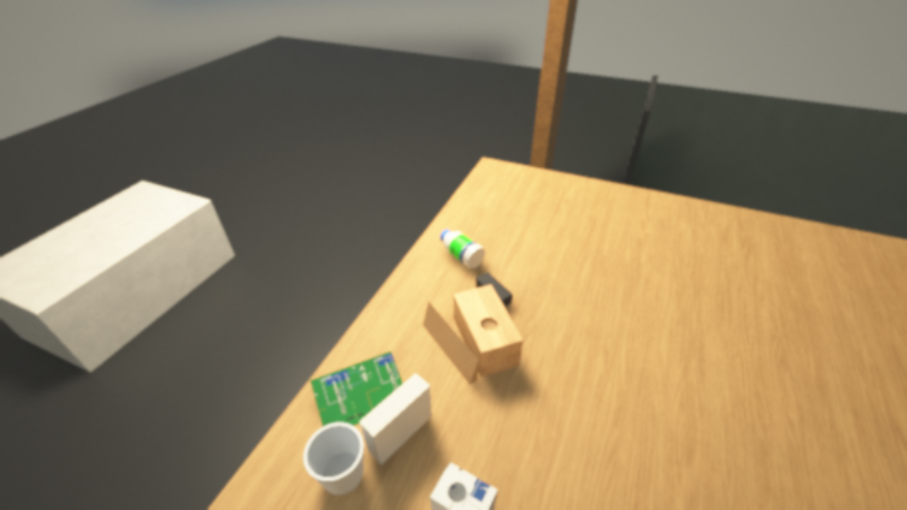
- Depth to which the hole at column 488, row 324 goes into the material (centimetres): 1
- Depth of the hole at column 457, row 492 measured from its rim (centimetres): 2
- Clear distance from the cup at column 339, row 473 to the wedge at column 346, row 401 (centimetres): 3
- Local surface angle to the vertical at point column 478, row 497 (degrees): 89
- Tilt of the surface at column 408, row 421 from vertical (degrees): 0
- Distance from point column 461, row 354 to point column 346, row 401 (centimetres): 20
